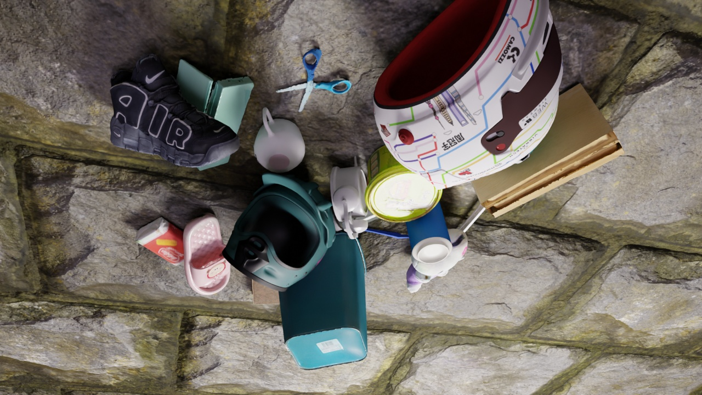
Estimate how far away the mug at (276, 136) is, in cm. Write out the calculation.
Opposite edges: (267, 108), (267, 169)
Actual size parallel to the image plane ≈ 10.8 cm
Size in pixels = 169 − 108 = 61 px
Focal length ≈ 500 px
Distance = focal length × actual size ÷ size in pixels = 500 × 10.8 ÷ 61 = 88.5 cm
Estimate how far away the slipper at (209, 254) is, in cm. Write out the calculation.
Opposite edges: (194, 218), (215, 294)
Actual size parallel to the image plane ≈ 16.8 cm
Size in pixels = √((215 − 194)² + (294 − 218)²) = 79 px
Distance = focal length × actual size ÷ size in pixels = 500 × 16.8 ÷ 79 = 106.3 cm
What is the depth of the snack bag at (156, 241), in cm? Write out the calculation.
Opposite edges: (136, 231), (183, 260)
Actual size parallel to the image plane ≈ 11.7 cm
Size in pixels = √((183 − 136)² + (260 − 231)²) = 55 px
Distance = focal length × actual size ÷ size in pixels = 500 × 11.7 ÷ 55 = 106.4 cm
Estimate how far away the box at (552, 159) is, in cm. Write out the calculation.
Opposite edges: (476, 193), (604, 116)
Actual size parallel to the image plane ≈ 27.2 cm
Size in pixels = √((604 − 476)² + (193 − 116)²) = 149 px
Distance = focal length × actual size ÷ size in pixels = 500 × 27.2 ÷ 149 = 91.3 cm
